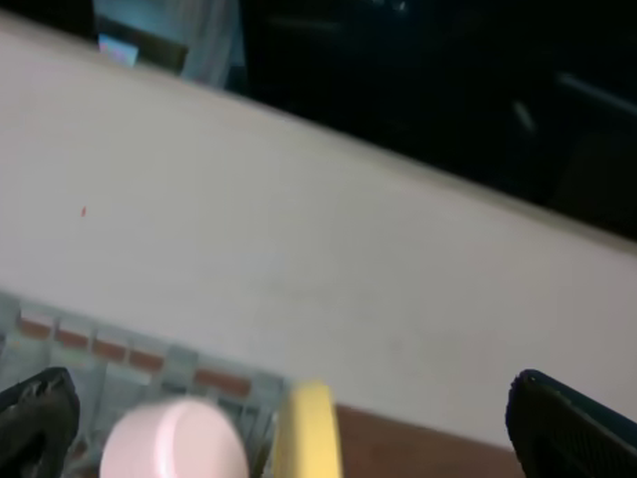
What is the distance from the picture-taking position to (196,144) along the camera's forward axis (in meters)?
0.599

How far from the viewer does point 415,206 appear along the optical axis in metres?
0.666

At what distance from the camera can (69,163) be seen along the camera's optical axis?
574 mm

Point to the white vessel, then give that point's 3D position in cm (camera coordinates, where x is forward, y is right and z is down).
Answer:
(176, 448), at (30.2, -9.8, 14.4)

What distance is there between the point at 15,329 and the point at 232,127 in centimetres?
35.3

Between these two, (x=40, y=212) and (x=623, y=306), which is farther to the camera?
(x=623, y=306)

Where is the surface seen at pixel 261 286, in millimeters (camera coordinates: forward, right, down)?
(645, -83, 69)

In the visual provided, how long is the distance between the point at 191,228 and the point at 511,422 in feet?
1.850

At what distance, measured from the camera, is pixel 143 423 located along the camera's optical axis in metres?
0.317

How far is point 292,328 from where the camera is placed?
2.174 ft

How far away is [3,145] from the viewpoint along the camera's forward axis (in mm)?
557

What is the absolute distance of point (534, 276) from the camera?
718 millimetres

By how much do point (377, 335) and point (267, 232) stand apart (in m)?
0.230

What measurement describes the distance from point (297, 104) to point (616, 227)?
523mm

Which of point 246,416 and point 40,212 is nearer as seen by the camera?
point 246,416

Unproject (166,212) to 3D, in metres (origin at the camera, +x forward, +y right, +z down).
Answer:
(0.606, -0.210, -0.037)

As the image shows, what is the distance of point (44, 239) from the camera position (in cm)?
58.3

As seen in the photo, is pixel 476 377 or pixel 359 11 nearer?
pixel 359 11
